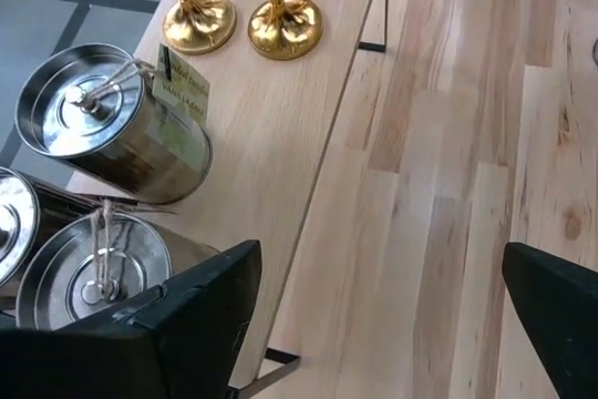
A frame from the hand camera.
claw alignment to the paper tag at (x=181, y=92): left 0.123 metres and up 0.044 metres
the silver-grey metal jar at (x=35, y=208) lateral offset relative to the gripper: left 0.174 metres
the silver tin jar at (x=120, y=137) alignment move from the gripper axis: left 0.139 metres and up 0.022 metres
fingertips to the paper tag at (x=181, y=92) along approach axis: 0.147 metres
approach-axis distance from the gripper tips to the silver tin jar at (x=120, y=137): 0.100 metres
